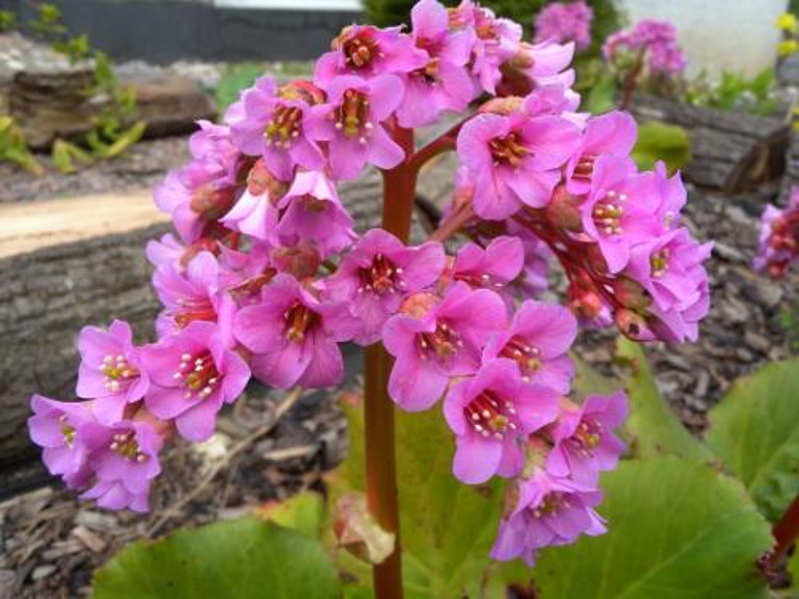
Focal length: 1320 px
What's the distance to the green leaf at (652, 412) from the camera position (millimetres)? 468 millimetres
